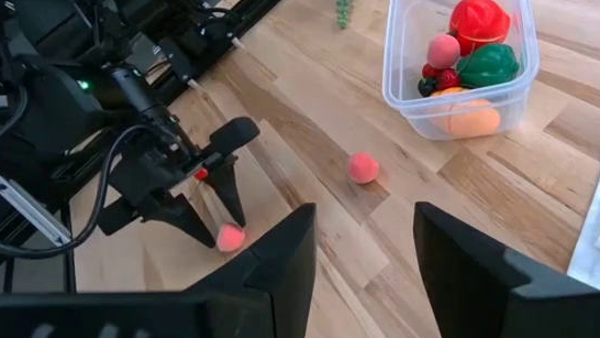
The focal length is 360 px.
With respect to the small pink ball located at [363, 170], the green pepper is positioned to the right in the frame.
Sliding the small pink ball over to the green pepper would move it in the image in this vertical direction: up.
